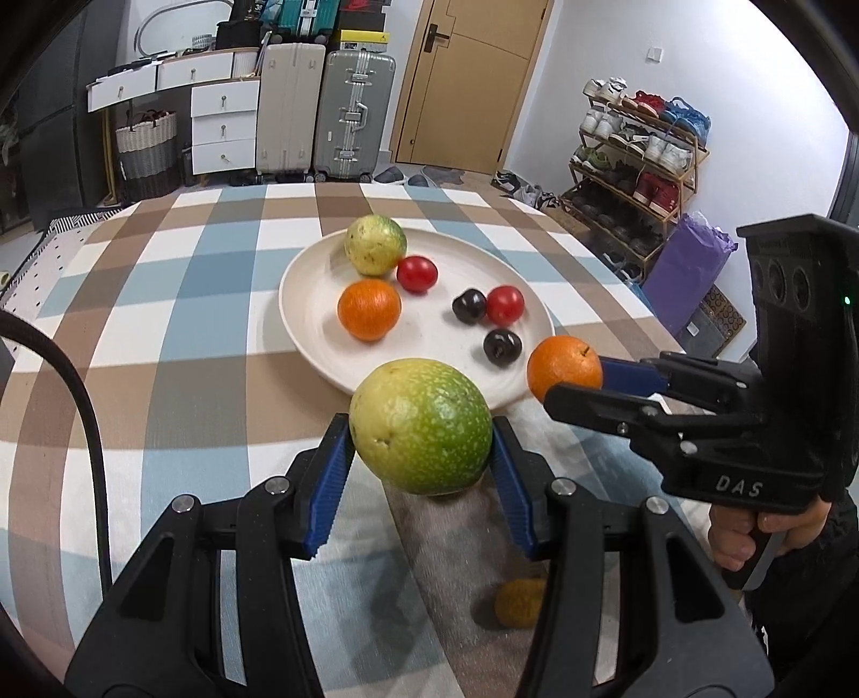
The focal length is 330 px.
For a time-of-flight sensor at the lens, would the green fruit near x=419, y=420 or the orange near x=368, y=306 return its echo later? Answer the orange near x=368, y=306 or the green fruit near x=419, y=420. The orange
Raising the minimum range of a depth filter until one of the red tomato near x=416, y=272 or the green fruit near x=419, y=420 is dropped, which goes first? The green fruit
